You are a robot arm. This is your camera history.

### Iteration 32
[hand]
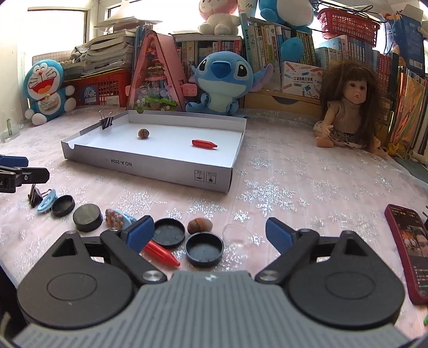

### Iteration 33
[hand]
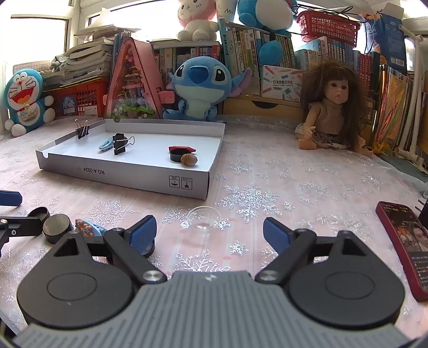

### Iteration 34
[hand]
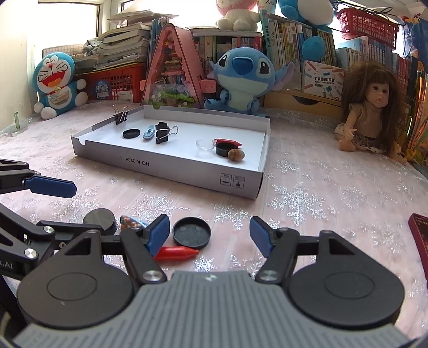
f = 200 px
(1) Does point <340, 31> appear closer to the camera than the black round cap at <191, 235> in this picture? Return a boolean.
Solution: false
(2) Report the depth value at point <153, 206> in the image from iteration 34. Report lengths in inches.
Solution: 7.8
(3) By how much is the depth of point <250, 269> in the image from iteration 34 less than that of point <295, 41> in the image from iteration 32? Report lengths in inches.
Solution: 11.8
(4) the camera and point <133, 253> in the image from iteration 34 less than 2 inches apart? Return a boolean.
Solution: false
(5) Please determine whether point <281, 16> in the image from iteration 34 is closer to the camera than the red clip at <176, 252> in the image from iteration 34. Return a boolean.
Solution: false
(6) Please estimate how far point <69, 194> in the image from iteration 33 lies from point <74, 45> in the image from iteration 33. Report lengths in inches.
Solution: 37.4
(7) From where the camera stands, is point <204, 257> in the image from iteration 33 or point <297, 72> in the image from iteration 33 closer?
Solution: point <204, 257> in the image from iteration 33
